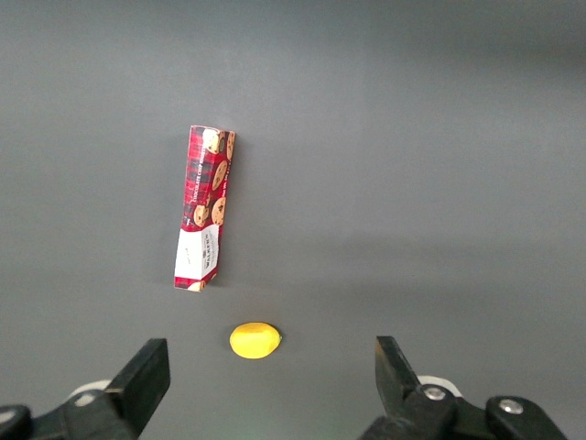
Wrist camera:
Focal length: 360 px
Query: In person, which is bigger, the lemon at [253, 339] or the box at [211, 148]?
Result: The box, at its longest.
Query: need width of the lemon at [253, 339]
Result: I'd say 5.7 centimeters.
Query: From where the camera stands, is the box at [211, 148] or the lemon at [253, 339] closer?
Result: The box, by the look of it.
